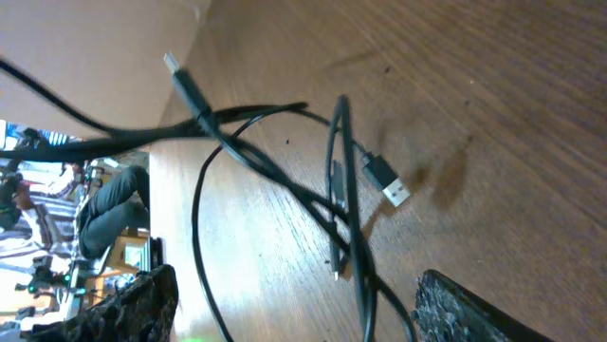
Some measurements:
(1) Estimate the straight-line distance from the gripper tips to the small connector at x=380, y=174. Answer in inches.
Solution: Approximately 4.7 inches.
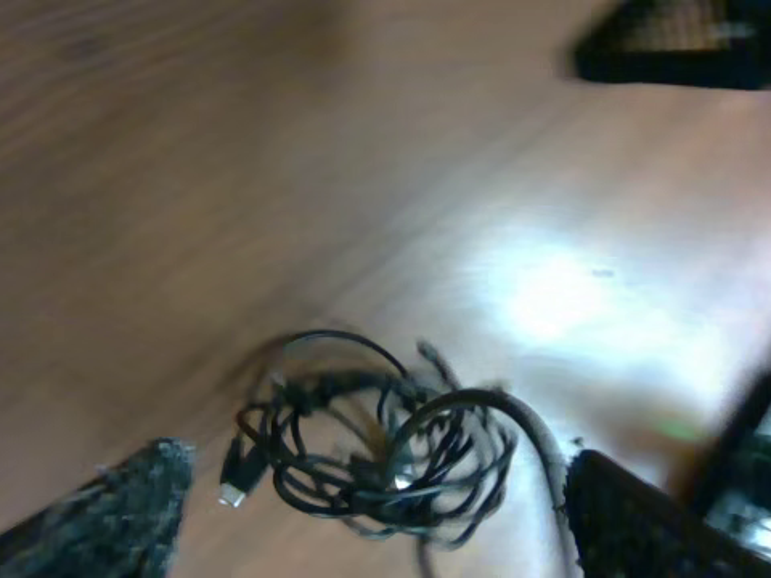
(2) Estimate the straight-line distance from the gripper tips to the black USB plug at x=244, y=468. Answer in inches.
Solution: Approximately 7.9 inches.
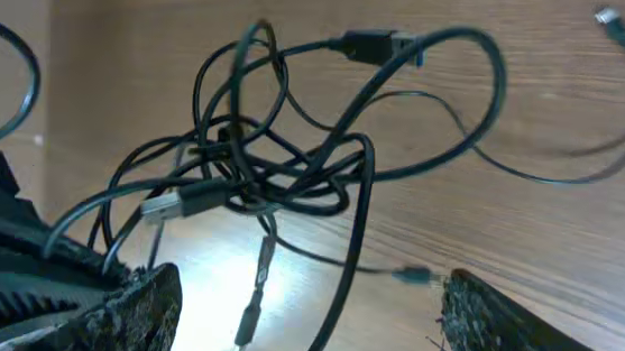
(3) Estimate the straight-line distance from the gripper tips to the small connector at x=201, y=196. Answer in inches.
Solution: Approximately 2.8 inches.
